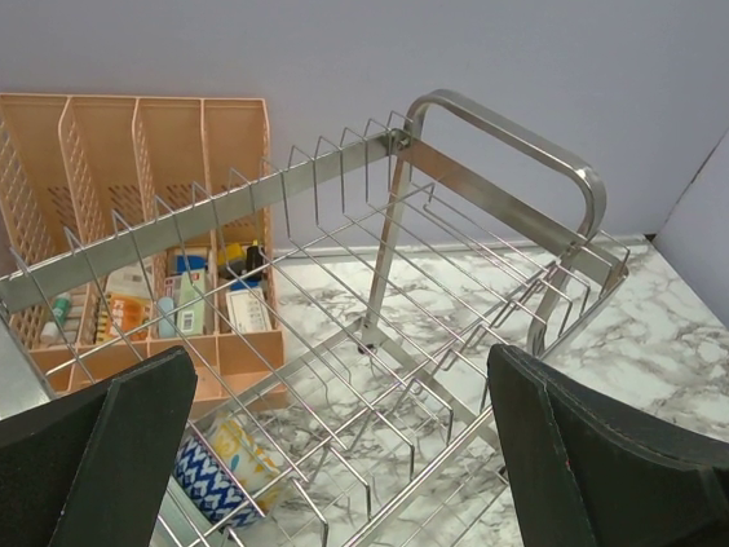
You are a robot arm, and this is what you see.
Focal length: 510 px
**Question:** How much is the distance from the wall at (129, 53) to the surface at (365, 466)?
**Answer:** around 59.4 centimeters

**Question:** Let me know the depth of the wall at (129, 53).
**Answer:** around 63.8 centimeters

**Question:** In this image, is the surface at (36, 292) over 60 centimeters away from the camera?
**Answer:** no

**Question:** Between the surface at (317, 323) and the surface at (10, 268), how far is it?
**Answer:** around 43.5 centimeters

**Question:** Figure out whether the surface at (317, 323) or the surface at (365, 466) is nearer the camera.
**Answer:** the surface at (365, 466)

